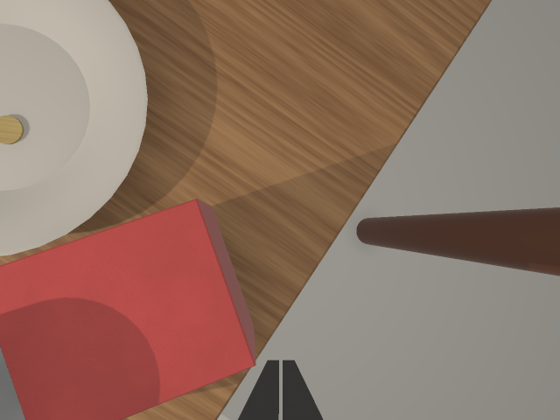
Question: Nearer to camera: the spot at pixel (197, 283), or the coin seen at (10, 129)?
Answer: the spot at pixel (197, 283)

Question: From the coin seen at (10, 129), how far is the box seen at (124, 318)? (in millimetres)
Answer: approximately 160 mm

Question: Which is closer to the camera if you compare the spot at pixel (291, 354) and the spot at pixel (130, 346)?
Answer: the spot at pixel (130, 346)

Question: What distance is there between the spot at pixel (479, 189) and the spot at pixel (93, 192)? (in millimetres)
Answer: approximately 1258 mm

Question: From the camera's viewpoint, is the box seen at (124, 318) closer in than the spot at pixel (93, 192)?
Answer: yes

